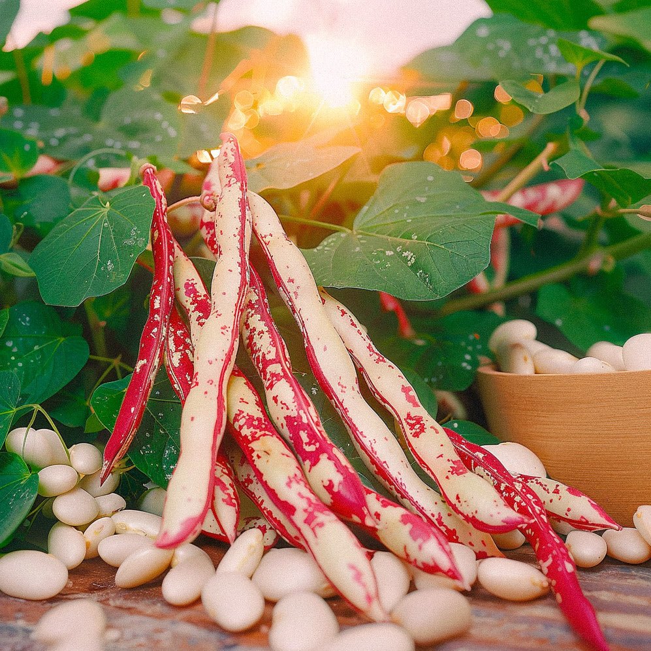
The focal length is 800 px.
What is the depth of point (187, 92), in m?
0.45
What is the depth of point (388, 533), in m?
0.23
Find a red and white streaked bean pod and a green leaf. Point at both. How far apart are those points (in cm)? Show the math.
Red and white streaked bean pod: pixel (211, 360), depth ≈ 25.1 cm
Green leaf: pixel (412, 236), depth ≈ 30.4 cm
Difference in the image plane ≈ 8.2 cm
Depth difference = 30.4 − 25.1 = 5.3 cm
Total distance = √(difference in the image plane² + depth difference²) = √(8.2² + 5.3²) = 9.8 cm
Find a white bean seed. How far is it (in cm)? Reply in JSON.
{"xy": [433, 615], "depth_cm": 21.2}
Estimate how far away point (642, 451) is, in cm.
27.0
